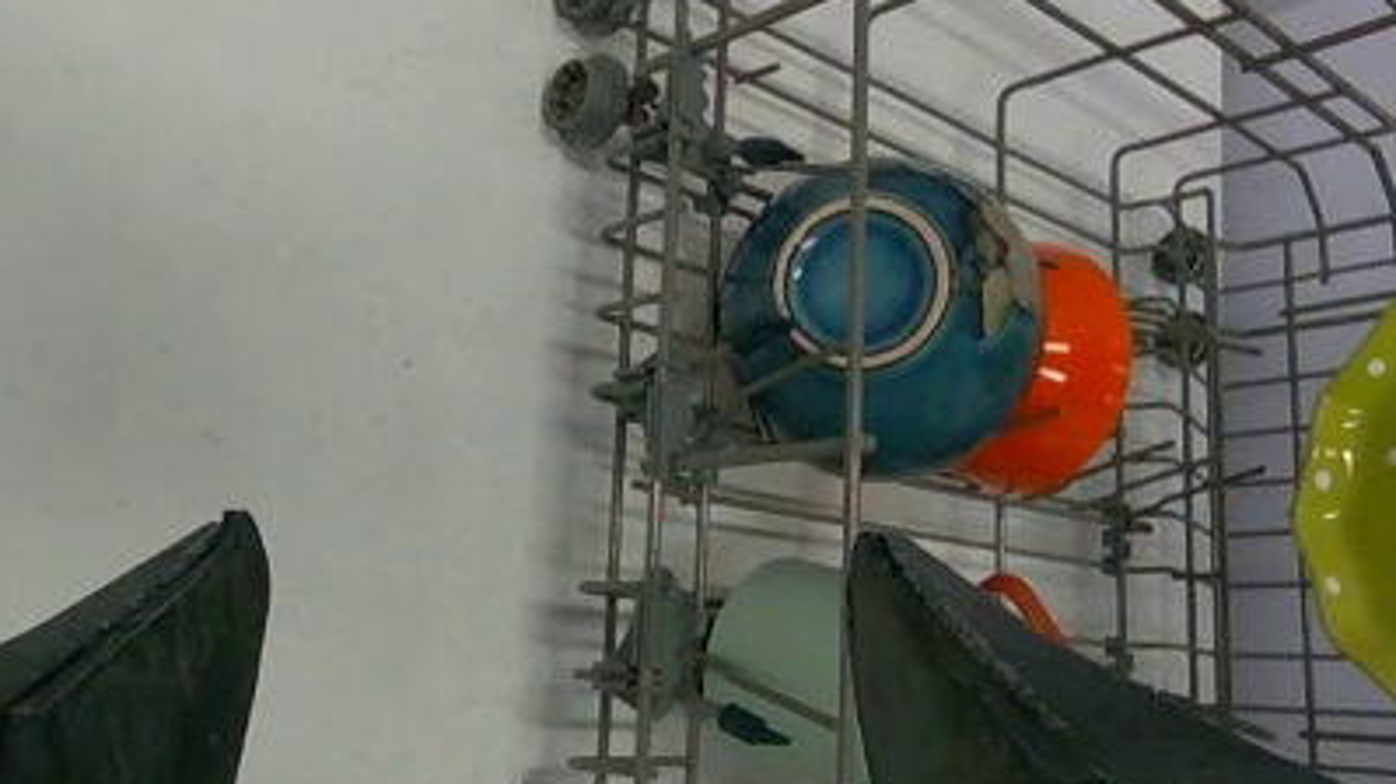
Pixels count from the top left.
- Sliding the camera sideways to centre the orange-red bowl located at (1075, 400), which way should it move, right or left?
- right
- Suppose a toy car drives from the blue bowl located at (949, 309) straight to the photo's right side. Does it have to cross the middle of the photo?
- no
